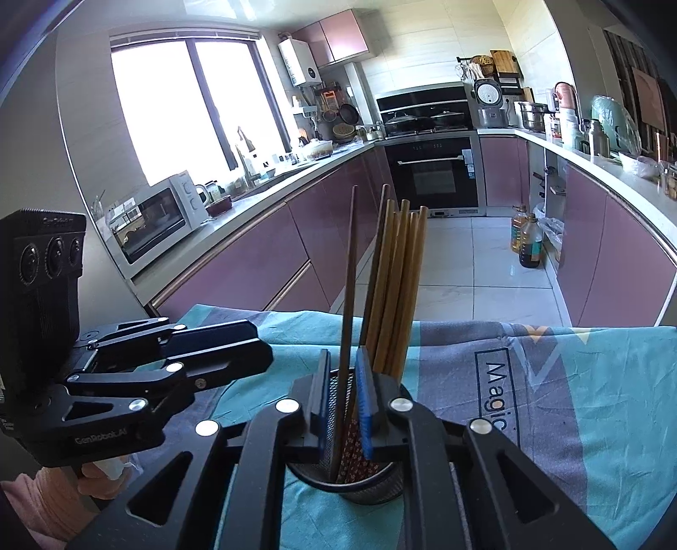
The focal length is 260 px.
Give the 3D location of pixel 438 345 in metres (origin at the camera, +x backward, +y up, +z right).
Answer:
(-0.266, -0.057, 0.108)

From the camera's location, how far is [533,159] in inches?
48.34

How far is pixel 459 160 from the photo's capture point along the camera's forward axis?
1771 mm

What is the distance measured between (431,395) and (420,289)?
1.327m

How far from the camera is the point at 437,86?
66.86 inches

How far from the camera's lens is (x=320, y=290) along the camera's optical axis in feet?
4.340

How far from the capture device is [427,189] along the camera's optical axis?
6.821 ft

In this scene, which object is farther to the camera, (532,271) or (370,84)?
(370,84)

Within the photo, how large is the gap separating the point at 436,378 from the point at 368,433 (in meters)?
0.196

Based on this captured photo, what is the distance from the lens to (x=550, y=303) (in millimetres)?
1046

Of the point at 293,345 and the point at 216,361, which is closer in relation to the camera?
the point at 216,361

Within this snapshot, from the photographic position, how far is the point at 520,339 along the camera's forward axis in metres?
0.230

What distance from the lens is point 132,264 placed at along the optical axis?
2.148 feet

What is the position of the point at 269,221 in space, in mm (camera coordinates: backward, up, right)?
(-961, 278, -276)

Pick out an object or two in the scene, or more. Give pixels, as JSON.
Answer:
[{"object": "dark chopstick", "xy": [349, 296]}]

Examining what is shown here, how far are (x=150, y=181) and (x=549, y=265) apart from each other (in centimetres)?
233.3

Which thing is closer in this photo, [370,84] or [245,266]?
[245,266]

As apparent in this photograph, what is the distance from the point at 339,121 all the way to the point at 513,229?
1.961 metres
